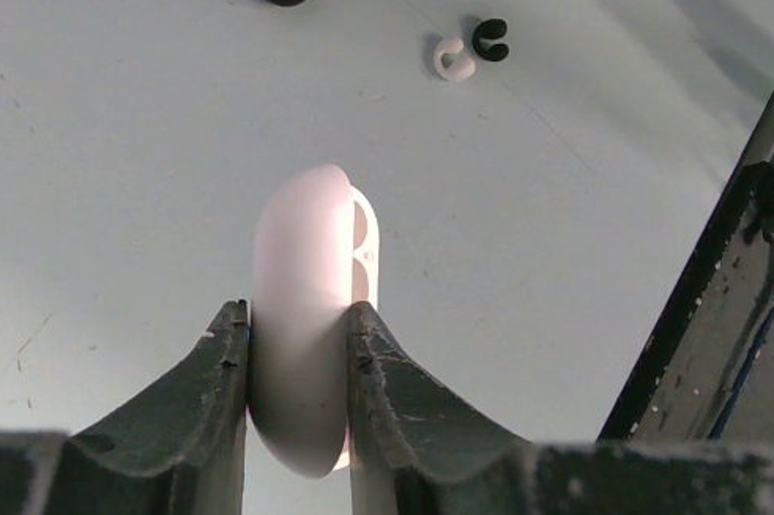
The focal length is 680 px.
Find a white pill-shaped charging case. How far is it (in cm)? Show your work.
Location: (308, 232)
Edges: (305, 476), (321, 166)
Apparent size = √((321 − 305)² + (476 − 166)²) = 310 px
Real size ≈ 6.3 cm
Distance = focal length × real size ÷ apparent size = 680 × 6.3 ÷ 310 = 13.8 cm
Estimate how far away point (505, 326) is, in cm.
41.6
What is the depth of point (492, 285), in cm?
41.7
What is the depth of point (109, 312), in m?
0.34
